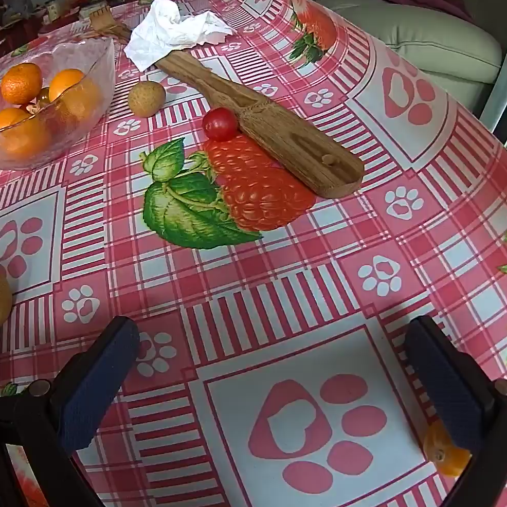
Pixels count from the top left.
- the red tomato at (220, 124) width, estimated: 1.9 centimeters
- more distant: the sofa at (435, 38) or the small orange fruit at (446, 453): the sofa
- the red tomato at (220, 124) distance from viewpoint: 16.2 centimeters
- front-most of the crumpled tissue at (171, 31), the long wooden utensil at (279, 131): the long wooden utensil
